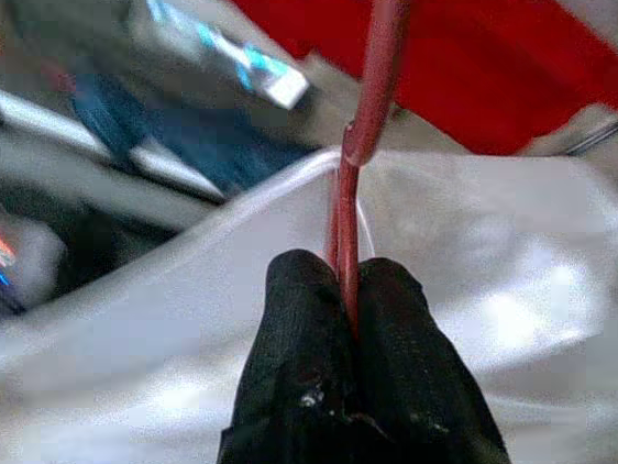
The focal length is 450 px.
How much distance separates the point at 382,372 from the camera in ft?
0.206

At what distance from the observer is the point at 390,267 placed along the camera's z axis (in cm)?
8.3

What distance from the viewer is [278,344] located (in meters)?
0.064

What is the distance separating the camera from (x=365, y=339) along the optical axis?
6.9 centimetres

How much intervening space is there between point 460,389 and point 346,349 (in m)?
0.017

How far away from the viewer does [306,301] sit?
2.78 inches

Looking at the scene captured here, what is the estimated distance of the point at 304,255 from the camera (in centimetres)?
8.4

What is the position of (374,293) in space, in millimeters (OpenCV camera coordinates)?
(11, 10, 76)

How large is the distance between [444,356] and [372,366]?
0.41 inches

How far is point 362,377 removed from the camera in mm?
65

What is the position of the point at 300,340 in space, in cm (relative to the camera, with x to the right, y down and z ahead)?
(-0.1, 1.5, 6.3)

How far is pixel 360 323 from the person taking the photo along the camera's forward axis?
0.238ft

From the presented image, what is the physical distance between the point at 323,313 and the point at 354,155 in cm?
3.3

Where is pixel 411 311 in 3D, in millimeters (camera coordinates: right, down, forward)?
(16, 13, 71)

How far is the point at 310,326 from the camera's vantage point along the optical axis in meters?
0.066
